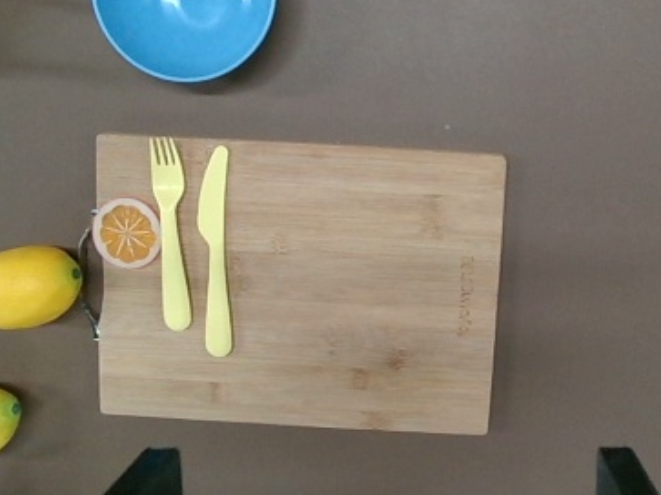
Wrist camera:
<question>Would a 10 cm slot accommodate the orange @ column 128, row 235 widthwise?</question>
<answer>yep</answer>
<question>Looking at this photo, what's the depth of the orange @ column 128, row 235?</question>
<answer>Roughly 22.3 in.</answer>
